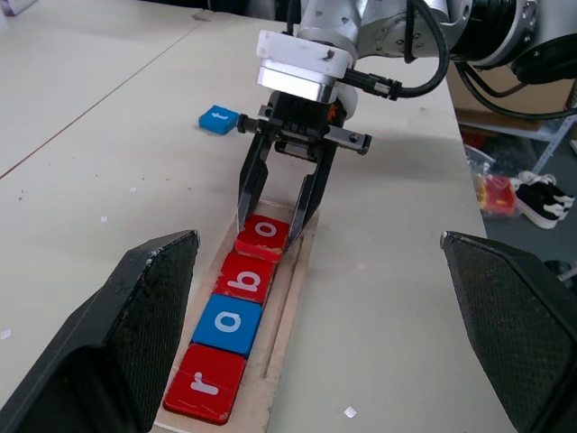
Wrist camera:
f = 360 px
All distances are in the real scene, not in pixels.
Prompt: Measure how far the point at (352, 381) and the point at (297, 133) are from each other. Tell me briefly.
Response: Looks like 14.7 cm.

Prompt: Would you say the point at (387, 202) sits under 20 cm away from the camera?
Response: No.

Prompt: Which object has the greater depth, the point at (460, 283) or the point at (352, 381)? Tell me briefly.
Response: It would be the point at (352, 381).

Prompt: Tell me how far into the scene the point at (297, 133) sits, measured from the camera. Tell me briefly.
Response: It's roughly 22.4 cm from the lens.

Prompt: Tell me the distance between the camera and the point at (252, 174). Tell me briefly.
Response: I'd say 23.6 cm.

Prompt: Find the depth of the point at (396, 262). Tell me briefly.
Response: Around 24.0 cm.

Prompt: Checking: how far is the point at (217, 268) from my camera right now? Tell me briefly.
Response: The depth is 21.9 cm.

